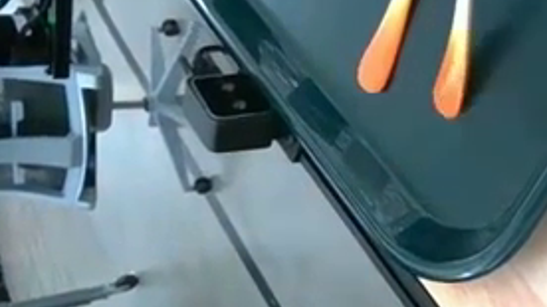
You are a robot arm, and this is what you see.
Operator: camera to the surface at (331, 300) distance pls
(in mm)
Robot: 2076 mm.
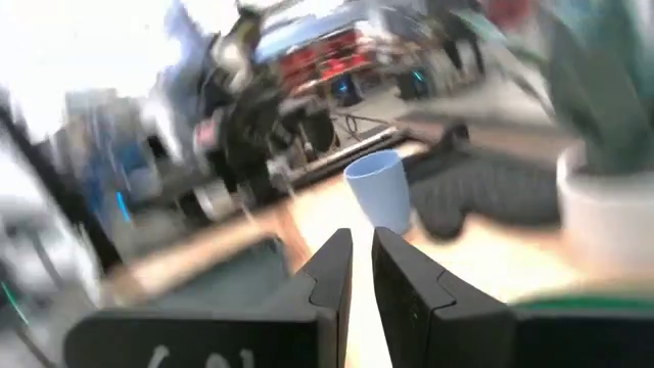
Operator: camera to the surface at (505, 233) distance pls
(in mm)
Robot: 371 mm.
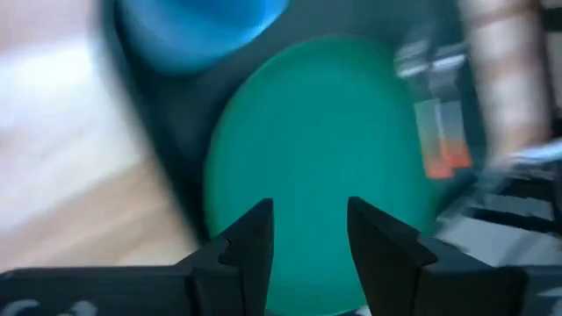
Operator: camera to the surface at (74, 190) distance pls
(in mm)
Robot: 194 mm.
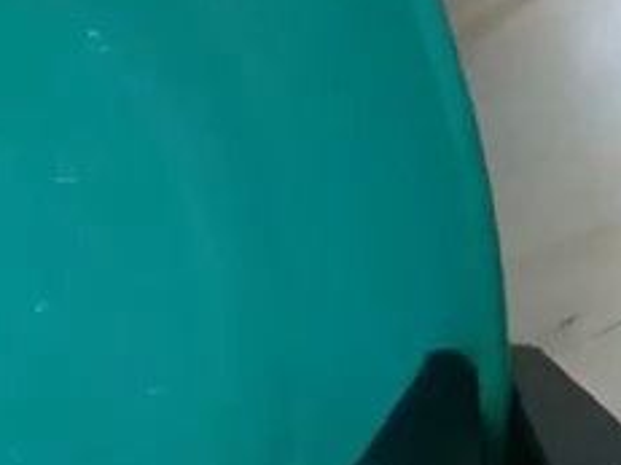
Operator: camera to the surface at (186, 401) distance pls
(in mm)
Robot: 145 mm.
